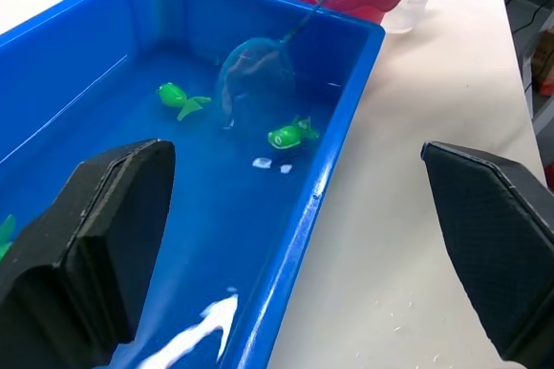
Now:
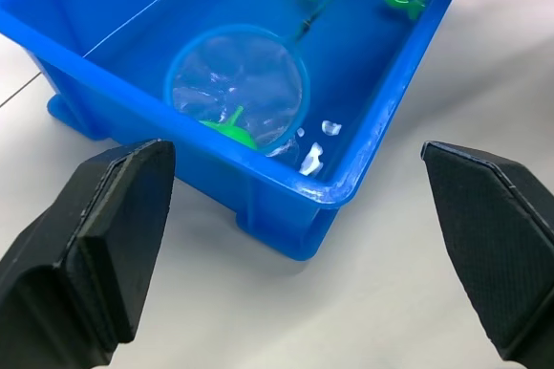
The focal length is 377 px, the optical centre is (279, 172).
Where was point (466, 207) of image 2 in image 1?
on the gripper
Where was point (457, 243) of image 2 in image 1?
on the gripper
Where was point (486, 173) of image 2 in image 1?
on the gripper
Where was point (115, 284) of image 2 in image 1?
on the gripper
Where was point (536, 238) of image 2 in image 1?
on the gripper
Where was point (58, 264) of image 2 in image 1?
on the gripper
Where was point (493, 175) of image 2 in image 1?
on the gripper
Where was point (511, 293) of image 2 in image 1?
on the gripper
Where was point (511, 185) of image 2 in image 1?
on the gripper
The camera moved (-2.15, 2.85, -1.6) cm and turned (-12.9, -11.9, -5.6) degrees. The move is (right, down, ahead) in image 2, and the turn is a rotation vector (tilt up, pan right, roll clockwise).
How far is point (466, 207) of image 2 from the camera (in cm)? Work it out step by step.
Same point in image 1: it moves with the camera, so can't triangulate
Depth by eye ≈ 7.9 cm
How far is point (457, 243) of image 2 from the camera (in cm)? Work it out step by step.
Same point in image 1: it moves with the camera, so can't triangulate
Depth by eye ≈ 8.4 cm
